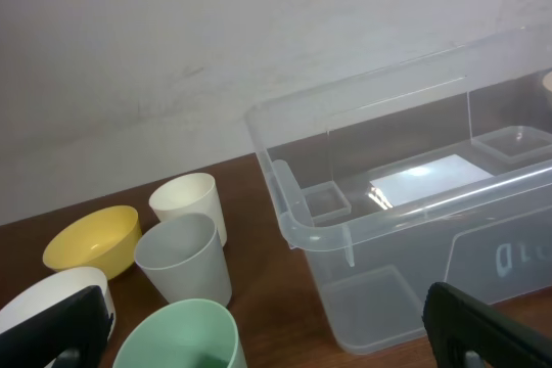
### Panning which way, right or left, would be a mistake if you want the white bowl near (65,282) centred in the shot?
Right.

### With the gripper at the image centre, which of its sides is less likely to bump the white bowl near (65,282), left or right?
Right.

